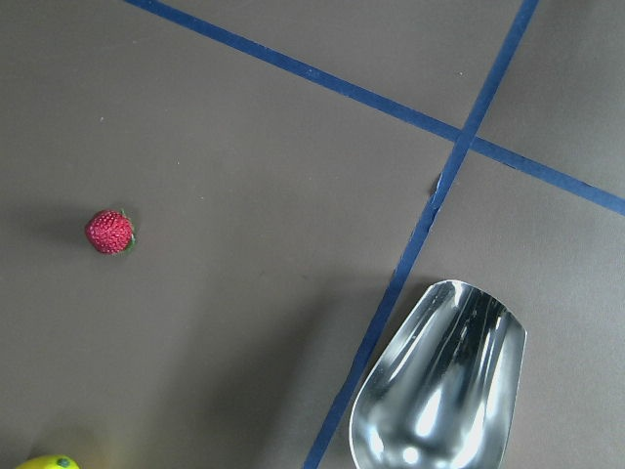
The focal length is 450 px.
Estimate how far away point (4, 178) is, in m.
0.356
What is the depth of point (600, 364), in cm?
30.6
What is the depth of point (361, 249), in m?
0.325
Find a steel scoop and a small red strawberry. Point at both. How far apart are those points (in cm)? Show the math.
Steel scoop: pixel (435, 403), depth ≈ 29.6 cm
Small red strawberry: pixel (109, 232), depth ≈ 31.8 cm
Gap in the image plane ≈ 25.0 cm
Depth gap = 31.8 − 29.6 = 2.2 cm
Straight-line distance = √(gap in the image plane² + depth gap²) = √(25.0² + 2.2²) = 25.1 cm
